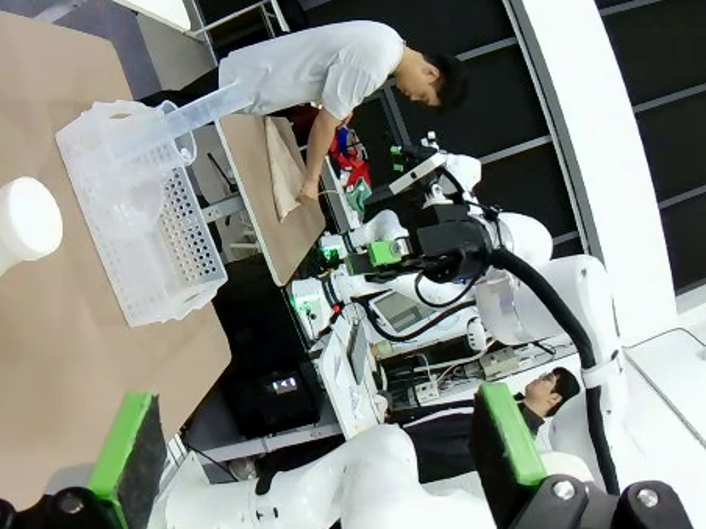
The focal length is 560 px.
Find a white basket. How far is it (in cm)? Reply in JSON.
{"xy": [136, 195], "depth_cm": 78.0}
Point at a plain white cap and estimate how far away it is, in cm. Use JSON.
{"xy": [28, 216], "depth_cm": 31.4}
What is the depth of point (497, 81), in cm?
440.4
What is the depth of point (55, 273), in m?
0.57
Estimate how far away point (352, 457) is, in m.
0.80
